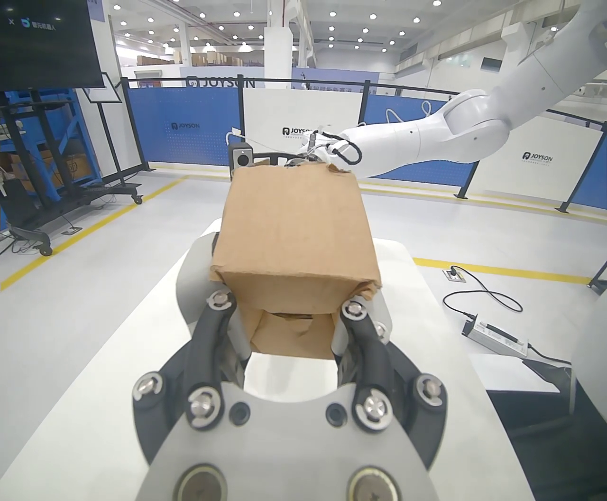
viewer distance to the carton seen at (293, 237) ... 0.10 m
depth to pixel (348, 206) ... 0.11 m
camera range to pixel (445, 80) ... 4.74 m
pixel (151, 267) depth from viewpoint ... 1.45 m
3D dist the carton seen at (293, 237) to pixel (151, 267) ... 1.63 m
